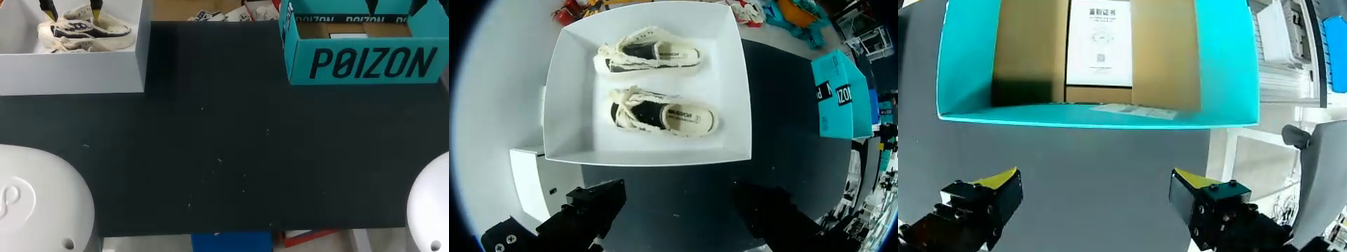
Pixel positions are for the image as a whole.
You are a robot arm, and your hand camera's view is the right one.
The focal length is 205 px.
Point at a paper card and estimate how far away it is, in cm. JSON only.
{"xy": [1098, 42], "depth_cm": 34.9}
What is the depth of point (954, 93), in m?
0.223
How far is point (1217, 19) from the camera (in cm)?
27.8
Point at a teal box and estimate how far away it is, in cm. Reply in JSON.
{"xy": [972, 18], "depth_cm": 25.0}
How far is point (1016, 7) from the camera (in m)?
0.342
